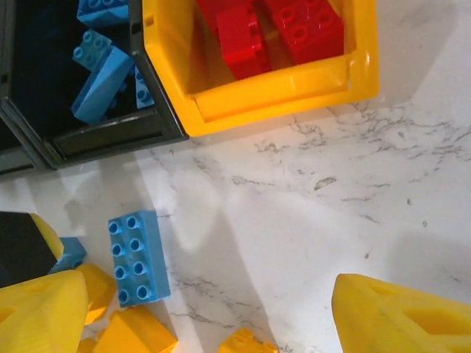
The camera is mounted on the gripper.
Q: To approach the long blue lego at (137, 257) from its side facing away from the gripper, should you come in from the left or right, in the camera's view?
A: Left.
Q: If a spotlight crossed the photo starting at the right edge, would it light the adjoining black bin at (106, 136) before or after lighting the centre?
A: After.
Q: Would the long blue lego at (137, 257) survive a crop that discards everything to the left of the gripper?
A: No.
